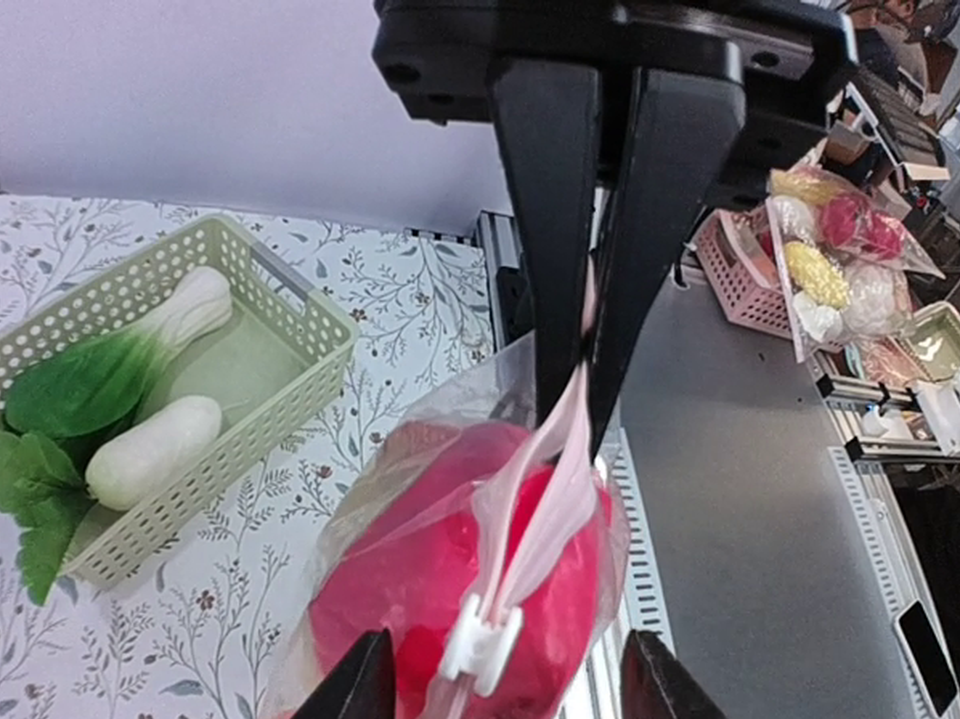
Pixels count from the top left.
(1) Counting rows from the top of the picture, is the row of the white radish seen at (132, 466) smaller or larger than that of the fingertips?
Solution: smaller
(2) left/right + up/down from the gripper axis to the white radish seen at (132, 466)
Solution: 0.255 m to the left / 0.100 m down
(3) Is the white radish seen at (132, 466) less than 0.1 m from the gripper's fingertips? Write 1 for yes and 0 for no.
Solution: 0
